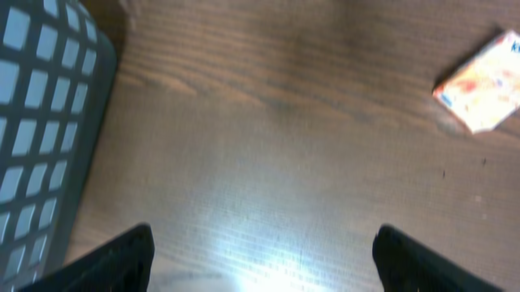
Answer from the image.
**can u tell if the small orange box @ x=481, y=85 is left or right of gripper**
right

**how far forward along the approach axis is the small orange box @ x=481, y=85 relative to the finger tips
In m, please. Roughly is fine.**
~0.16 meters

